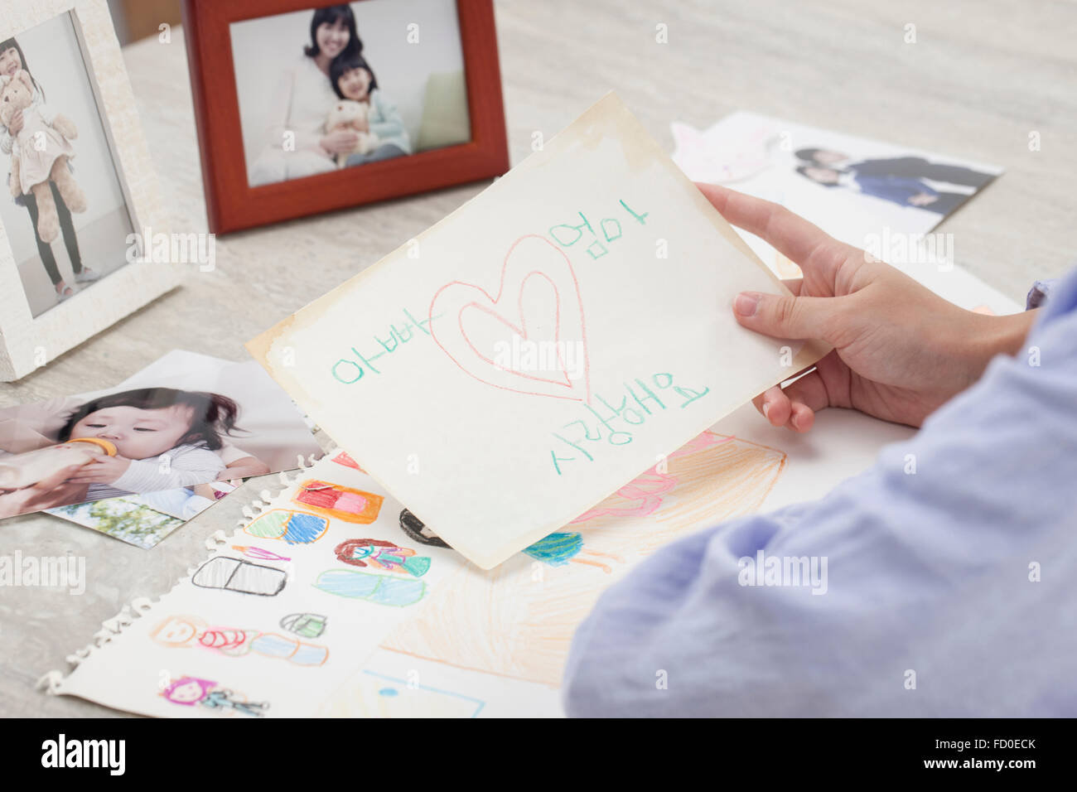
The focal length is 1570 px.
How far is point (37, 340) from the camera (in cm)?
72.3
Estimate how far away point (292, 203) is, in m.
0.840
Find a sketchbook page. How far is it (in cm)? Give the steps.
Pixel: (537, 340)
Edges: (334, 439), (739, 240)
Span in pixels = √((739 − 334)² + (439 − 240)²) = 451 px
True span ≈ 19.0 cm
Depth = focal length × true span / span in pixels = 1570 × 19.0 / 451 = 66.1 cm
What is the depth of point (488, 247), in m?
0.672
